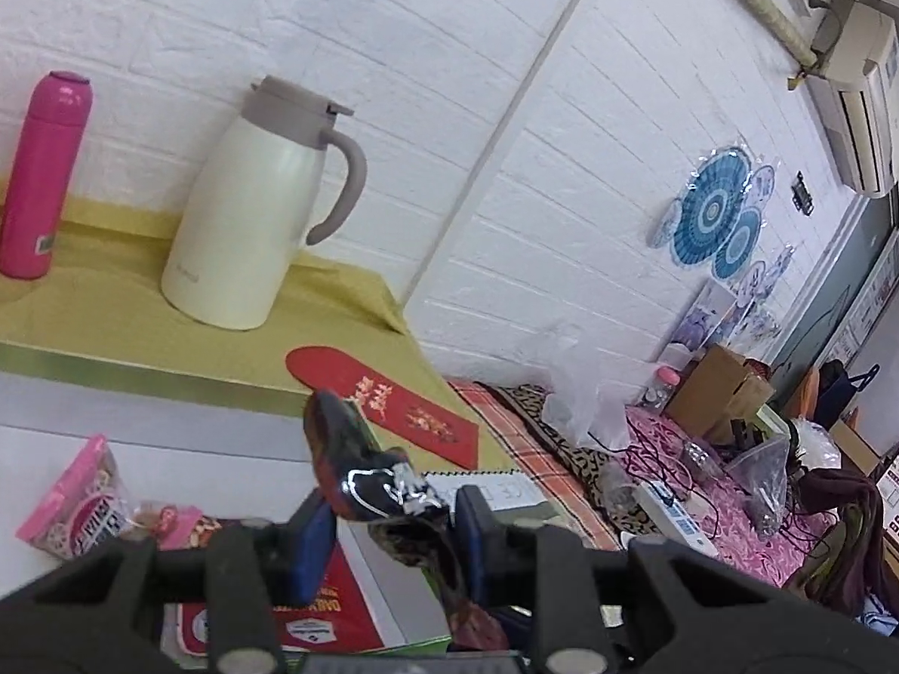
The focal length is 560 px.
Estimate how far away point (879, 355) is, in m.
2.682
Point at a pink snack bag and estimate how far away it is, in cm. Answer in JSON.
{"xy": [84, 502], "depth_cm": 25.3}
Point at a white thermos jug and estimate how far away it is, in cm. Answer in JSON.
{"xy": [253, 209], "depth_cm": 51.5}
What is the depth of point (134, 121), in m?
0.497
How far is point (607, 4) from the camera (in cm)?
67.7
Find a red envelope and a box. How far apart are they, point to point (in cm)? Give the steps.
Red envelope: at (389, 413), depth ≈ 58.1 cm
Box: at (19, 374), depth ≈ 28.7 cm
Difference in the image plane ≈ 22.3 cm
Depth difference = 58.1 - 28.7 = 29.4 cm
Distance = sqrt(difference in the image plane^2 + depth difference^2) = sqrt(22.3^2 + 29.4^2) = 36.9 cm
